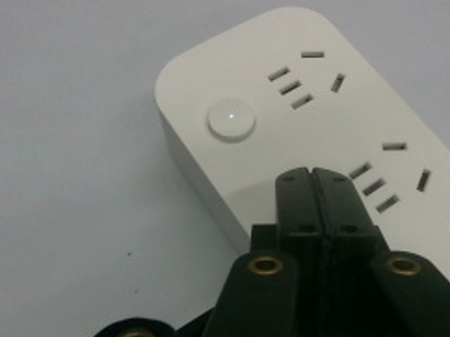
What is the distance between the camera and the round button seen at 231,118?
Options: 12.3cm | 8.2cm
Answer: 12.3cm
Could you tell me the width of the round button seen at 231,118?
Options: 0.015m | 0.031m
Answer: 0.015m
